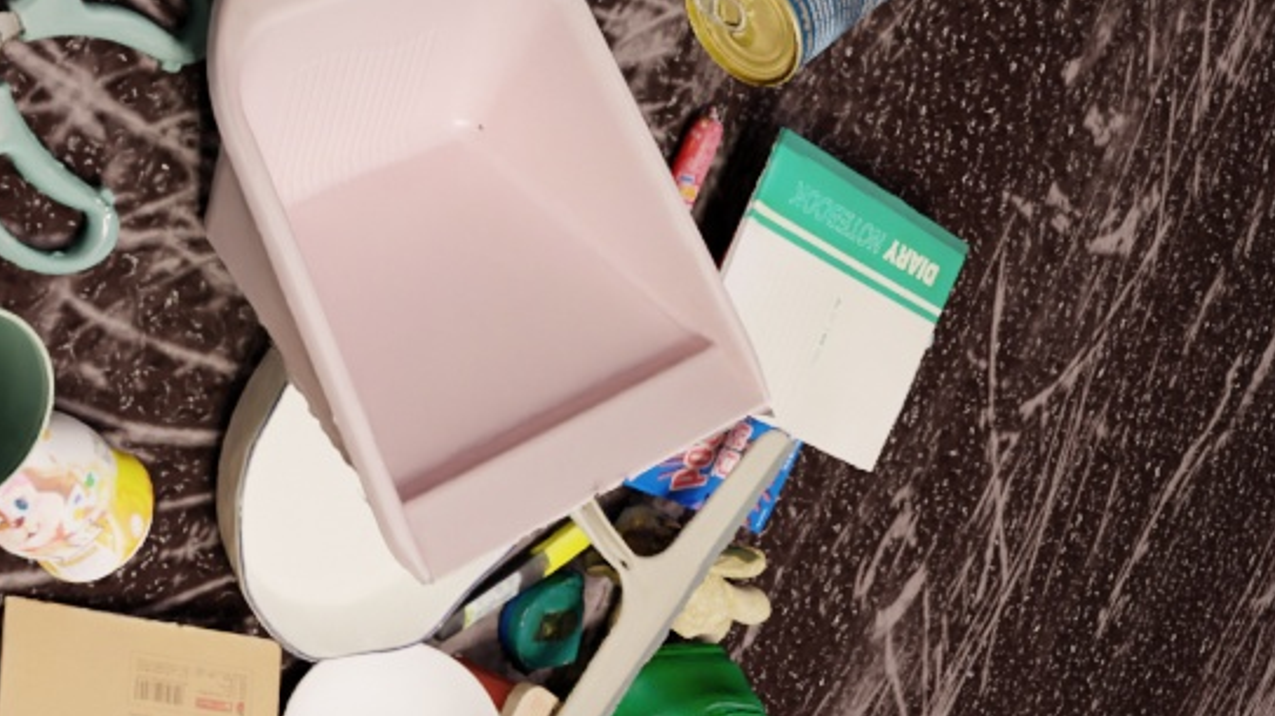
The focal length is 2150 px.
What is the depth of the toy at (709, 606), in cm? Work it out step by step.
Edge pixels: (587, 555), (753, 631)
Physical size ~ 10.7 cm
Size in pixels = sqrt((753 - 587)**2 + (631 - 555)**2) = 183 px
Depth = focal length * physical size / size in pixels = 2150 * 10.7 / 183 = 125.7 cm
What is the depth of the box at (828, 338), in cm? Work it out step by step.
Edge pixels: (723, 265), (918, 369)
Physical size ~ 13.0 cm
Size in pixels = sqrt((918 - 723)**2 + (369 - 265)**2) = 221 px
Depth = focal length * physical size / size in pixels = 2150 * 13.0 / 221 = 126.5 cm
